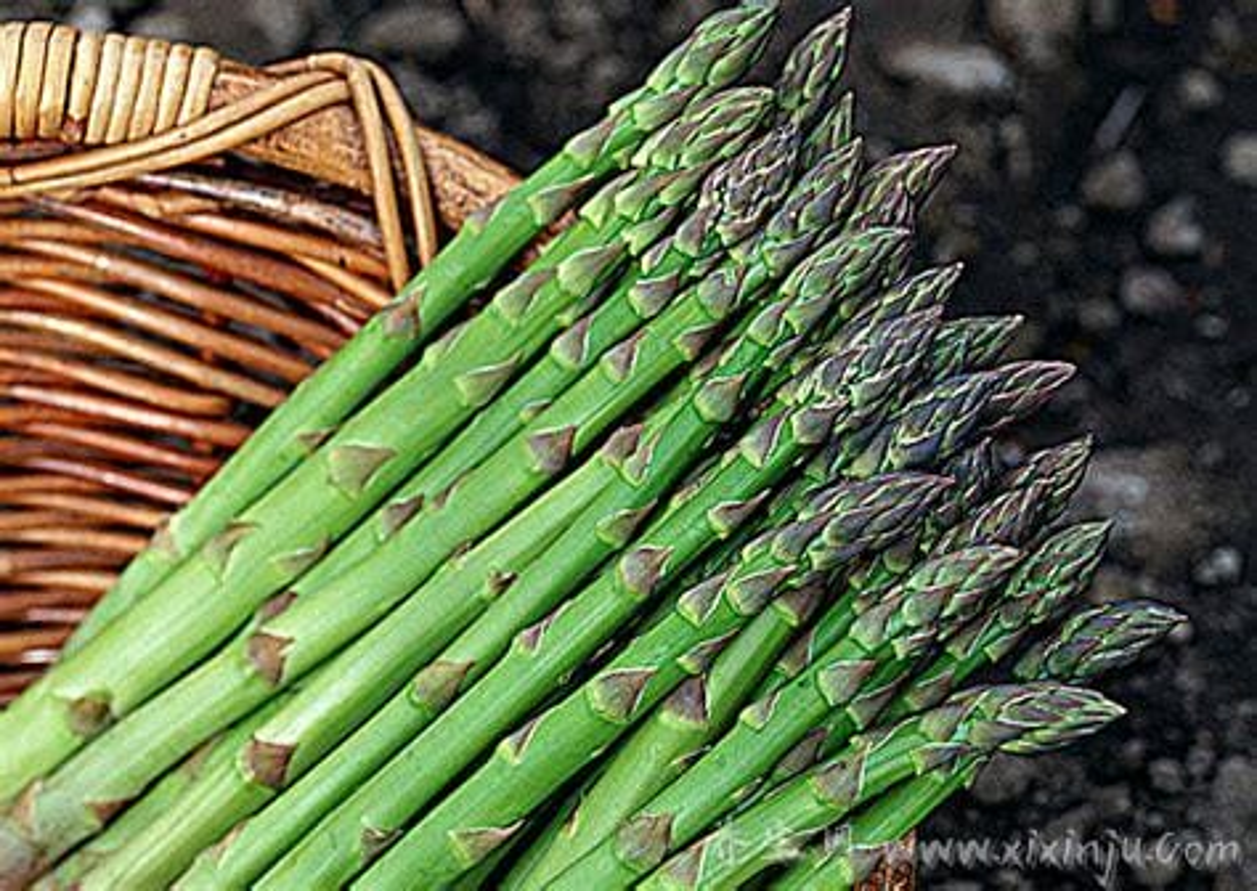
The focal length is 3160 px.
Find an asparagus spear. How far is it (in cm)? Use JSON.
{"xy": [677, 263], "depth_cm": 60.6}
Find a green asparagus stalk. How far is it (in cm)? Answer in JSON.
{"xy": [385, 563], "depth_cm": 60.2}
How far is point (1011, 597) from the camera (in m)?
0.586
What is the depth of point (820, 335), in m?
0.605
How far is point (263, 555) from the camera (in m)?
0.620
